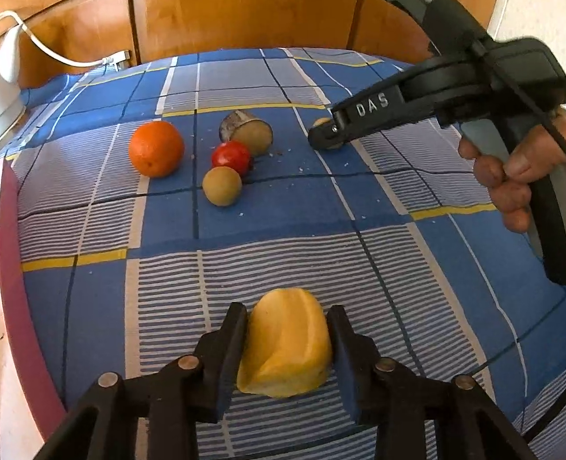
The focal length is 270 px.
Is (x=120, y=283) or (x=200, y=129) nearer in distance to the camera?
(x=120, y=283)

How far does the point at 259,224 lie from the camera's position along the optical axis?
0.522ft

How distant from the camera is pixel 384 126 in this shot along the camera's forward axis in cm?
11.5

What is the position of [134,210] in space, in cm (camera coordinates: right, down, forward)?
(-9.5, -1.3, 15.6)

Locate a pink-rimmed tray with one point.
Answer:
(11, 241)

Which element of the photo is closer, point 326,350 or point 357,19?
point 326,350

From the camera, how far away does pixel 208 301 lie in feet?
0.411

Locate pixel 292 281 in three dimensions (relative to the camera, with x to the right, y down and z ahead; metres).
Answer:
(0.005, 0.026, 0.137)

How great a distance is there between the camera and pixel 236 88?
272 millimetres

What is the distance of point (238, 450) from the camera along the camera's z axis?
0.082m

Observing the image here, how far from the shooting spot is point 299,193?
17.9 cm

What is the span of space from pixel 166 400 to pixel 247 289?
3.08 inches

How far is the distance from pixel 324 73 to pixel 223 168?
263mm

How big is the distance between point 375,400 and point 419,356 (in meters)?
0.070

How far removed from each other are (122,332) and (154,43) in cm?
45.5

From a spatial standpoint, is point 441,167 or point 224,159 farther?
point 441,167

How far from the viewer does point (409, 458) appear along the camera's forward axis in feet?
0.123

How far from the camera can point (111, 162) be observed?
18.4 centimetres
